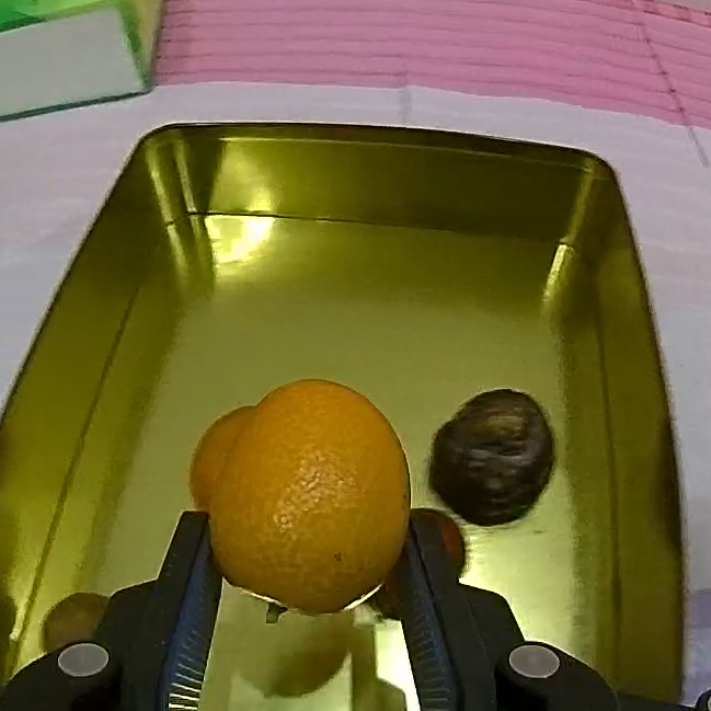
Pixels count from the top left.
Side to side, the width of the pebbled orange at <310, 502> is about 3 centimetres.
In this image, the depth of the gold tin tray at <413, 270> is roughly 25 centimetres.
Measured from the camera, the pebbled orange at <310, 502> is 10 centimetres away.
